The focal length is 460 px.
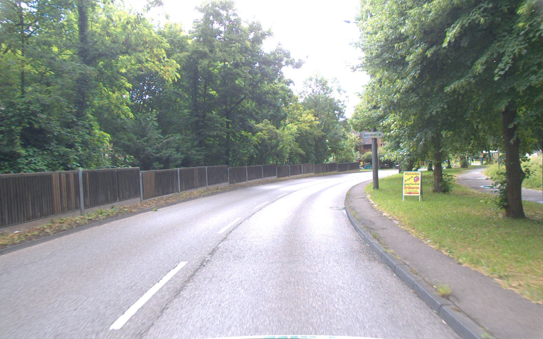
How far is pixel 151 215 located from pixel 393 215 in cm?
726

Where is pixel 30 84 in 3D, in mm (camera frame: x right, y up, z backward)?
(-7383, 2356, -13738)

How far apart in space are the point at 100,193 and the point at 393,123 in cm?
832

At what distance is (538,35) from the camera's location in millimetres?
7859

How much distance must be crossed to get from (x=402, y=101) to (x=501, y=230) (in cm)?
322

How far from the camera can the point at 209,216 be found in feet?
45.3

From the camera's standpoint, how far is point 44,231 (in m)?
9.57

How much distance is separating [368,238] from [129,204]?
843cm

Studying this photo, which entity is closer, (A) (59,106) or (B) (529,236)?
(B) (529,236)

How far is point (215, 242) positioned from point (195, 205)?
8395mm

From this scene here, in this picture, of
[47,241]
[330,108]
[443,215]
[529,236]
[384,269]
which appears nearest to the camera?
[384,269]

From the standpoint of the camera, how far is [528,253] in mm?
6636

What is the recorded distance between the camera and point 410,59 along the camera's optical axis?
31.3 ft

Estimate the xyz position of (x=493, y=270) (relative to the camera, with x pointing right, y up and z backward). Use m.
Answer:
(2.86, -1.30, -6.00)

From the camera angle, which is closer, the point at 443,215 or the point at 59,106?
the point at 443,215

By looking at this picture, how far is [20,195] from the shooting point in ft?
30.7

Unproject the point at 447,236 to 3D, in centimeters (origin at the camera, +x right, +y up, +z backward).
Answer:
(317, -123, -844)

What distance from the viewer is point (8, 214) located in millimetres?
8829

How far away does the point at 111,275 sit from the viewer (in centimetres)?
639

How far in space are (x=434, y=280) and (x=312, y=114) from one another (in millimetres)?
45908

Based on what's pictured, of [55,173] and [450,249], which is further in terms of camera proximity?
[55,173]

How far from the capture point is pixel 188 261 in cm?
738

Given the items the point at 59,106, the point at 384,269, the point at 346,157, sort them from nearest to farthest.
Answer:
the point at 384,269 → the point at 59,106 → the point at 346,157
